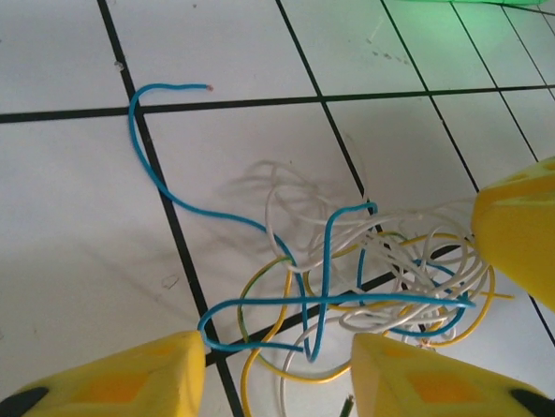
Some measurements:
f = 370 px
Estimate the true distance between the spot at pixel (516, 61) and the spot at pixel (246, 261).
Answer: 35.3cm
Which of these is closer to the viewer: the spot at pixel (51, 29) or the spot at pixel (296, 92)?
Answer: The spot at pixel (51, 29)
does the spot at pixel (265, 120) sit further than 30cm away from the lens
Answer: No
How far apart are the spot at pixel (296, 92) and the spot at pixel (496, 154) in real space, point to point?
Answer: 17.2cm
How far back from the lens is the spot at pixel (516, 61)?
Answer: 35.3cm
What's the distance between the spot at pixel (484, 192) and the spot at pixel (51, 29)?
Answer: 16.8cm
